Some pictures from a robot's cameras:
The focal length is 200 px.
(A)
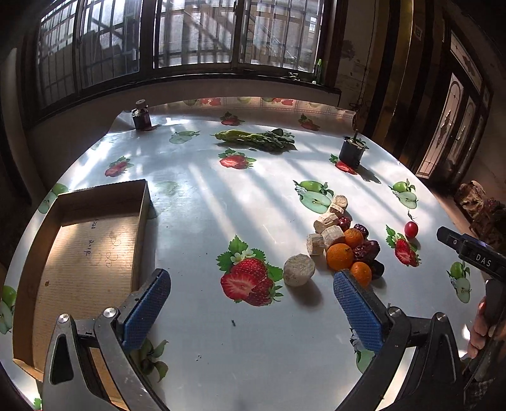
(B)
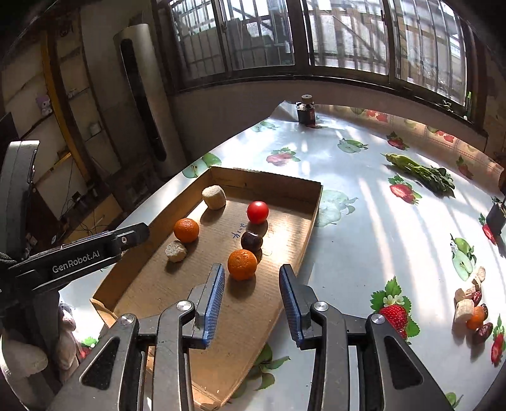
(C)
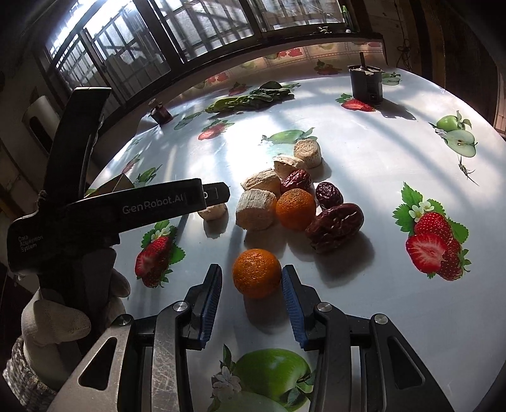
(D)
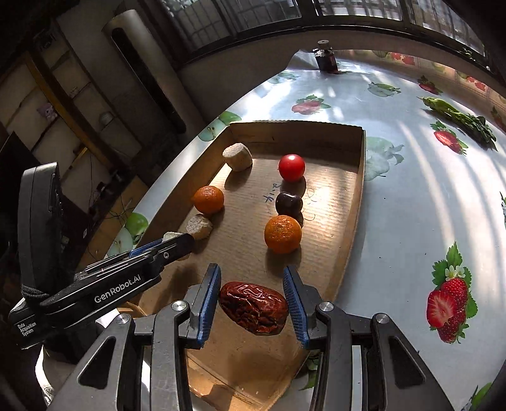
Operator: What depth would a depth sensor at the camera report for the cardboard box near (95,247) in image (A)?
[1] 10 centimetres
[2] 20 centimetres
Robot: 2
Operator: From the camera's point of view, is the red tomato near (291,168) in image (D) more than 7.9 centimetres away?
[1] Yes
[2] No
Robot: 1
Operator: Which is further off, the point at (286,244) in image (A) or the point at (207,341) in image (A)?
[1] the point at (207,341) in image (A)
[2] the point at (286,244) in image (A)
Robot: 2
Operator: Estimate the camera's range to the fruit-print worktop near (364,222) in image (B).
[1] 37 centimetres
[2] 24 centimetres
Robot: 2
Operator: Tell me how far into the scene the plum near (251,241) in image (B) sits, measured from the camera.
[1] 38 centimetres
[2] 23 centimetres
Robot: 2
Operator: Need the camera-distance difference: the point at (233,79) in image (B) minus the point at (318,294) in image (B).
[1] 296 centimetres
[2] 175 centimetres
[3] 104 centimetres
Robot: 3
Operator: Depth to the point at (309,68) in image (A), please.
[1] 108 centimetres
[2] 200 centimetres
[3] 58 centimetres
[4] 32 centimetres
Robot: 1
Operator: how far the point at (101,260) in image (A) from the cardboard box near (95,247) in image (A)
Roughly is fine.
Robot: 3 centimetres
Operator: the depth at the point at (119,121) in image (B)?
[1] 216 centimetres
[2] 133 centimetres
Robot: 2
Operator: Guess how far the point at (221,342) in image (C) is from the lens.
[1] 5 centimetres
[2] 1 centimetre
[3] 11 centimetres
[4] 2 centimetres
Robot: 3
